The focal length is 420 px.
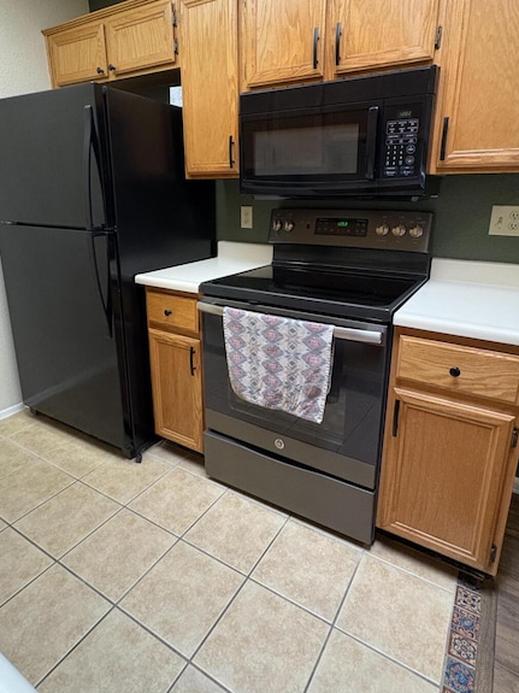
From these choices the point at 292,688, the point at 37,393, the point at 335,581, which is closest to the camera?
the point at 292,688

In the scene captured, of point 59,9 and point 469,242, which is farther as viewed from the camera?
point 59,9

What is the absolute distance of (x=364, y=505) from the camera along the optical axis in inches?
62.0

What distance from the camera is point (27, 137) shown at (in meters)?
1.77

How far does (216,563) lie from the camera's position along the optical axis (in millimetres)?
1603

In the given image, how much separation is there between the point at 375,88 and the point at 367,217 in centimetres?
53

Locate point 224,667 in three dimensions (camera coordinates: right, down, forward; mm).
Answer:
(-99, 891, 1297)

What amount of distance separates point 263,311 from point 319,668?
3.50ft

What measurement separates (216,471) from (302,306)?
92cm

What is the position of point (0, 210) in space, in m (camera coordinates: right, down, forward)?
(-1.33, -0.71, 2.07)

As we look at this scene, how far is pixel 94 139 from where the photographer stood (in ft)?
5.17

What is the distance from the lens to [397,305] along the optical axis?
1.36 metres

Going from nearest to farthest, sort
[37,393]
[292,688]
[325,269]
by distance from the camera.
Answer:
[292,688] → [325,269] → [37,393]

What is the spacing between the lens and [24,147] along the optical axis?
1.80m

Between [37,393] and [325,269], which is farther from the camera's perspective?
[37,393]

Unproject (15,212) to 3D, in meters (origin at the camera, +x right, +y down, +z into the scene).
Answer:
(-1.21, -0.67, 2.00)

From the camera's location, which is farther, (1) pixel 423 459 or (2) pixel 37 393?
(2) pixel 37 393

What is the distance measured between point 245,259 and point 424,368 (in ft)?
4.03

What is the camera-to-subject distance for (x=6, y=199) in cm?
200

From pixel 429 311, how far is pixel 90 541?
1.50 meters

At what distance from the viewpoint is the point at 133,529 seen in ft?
5.72

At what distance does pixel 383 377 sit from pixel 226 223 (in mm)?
1323

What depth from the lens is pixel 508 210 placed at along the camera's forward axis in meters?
1.60
